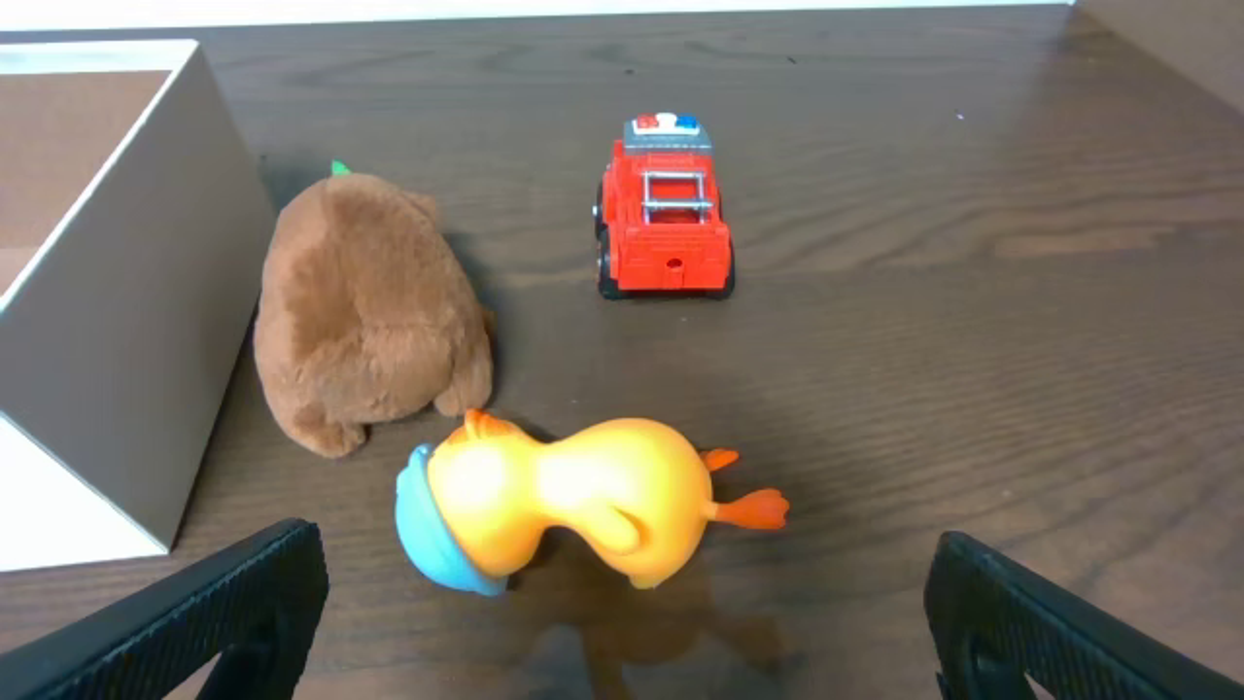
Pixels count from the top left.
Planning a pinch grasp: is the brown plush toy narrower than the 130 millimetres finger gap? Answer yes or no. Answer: Yes.
